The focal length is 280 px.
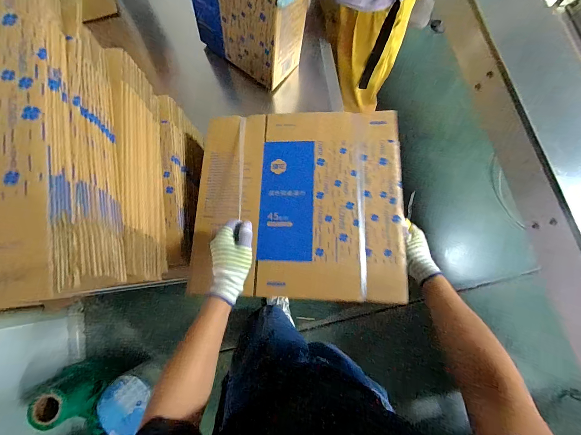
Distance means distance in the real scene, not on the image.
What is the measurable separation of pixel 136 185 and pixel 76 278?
21.4 centimetres

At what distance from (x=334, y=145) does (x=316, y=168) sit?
6.6 centimetres

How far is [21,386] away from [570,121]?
2.428m

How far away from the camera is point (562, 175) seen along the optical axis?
3.428 ft

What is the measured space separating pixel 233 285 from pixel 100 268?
7.43 inches

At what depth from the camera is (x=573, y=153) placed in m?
0.996

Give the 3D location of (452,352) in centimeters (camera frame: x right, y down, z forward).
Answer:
(24.7, 20.5, 42.0)

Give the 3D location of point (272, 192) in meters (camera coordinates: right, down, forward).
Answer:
(-0.036, -0.052, 0.563)

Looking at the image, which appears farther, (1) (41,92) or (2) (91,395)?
(2) (91,395)

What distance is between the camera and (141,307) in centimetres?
162.3

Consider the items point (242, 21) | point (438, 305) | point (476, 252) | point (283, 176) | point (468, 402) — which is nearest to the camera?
point (468, 402)

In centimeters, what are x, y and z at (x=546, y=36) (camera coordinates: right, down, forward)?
(106.6, -75.6, 115.2)

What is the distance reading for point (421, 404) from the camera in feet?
1.340

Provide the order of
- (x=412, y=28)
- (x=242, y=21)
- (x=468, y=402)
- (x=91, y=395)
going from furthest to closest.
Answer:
(x=412, y=28)
(x=91, y=395)
(x=242, y=21)
(x=468, y=402)

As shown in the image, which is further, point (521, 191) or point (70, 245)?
point (521, 191)

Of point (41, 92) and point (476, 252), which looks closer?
point (41, 92)

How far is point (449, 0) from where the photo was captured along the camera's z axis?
1395 millimetres

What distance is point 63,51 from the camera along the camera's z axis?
1.142ft

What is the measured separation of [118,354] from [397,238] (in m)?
1.655

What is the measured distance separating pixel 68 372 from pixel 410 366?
162.3 centimetres

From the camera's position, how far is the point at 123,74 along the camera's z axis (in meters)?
0.492

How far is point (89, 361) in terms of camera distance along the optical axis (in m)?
1.396

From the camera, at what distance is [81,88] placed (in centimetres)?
38.0
